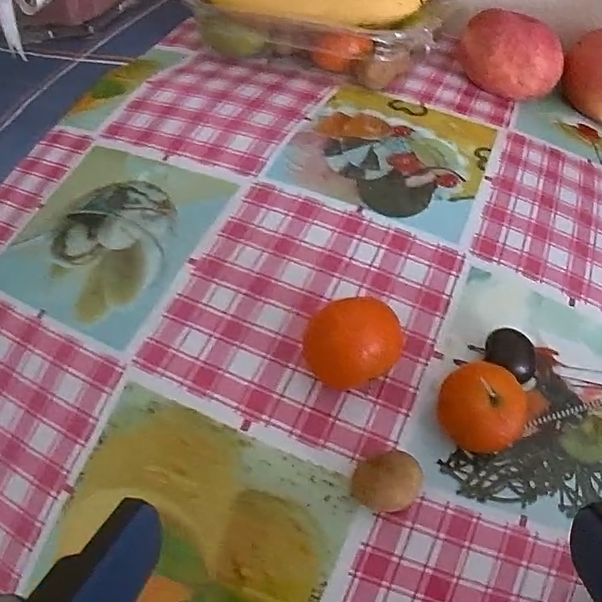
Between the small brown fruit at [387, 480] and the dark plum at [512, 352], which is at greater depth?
The dark plum
